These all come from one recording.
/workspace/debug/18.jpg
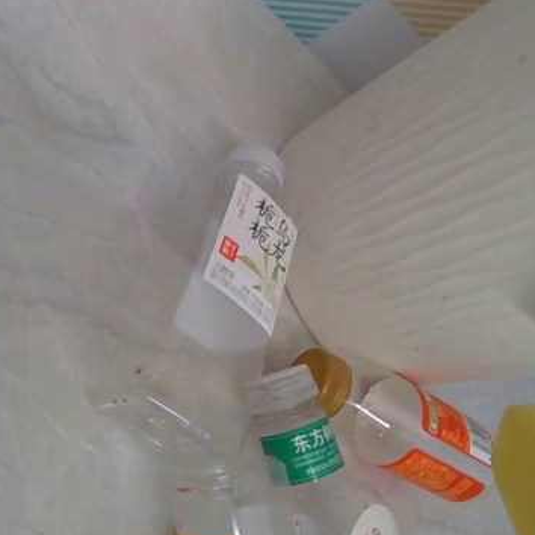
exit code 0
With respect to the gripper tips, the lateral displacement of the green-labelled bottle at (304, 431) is 5.9 cm right.
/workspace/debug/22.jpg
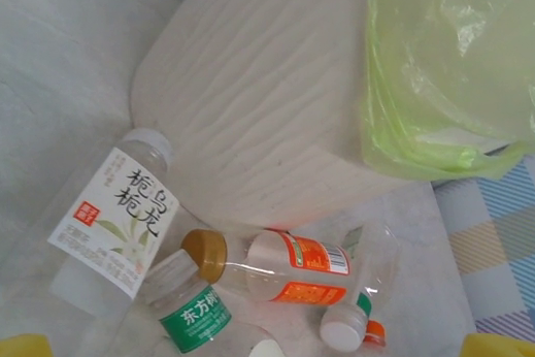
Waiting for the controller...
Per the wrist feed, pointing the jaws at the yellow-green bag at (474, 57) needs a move up.
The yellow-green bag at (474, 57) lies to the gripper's right.
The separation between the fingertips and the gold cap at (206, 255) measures 19.5 cm.
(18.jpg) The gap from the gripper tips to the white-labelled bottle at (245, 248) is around 23.5 cm.
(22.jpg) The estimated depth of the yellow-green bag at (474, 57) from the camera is 17.7 cm.
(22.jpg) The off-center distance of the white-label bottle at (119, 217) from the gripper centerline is 7.8 cm left.
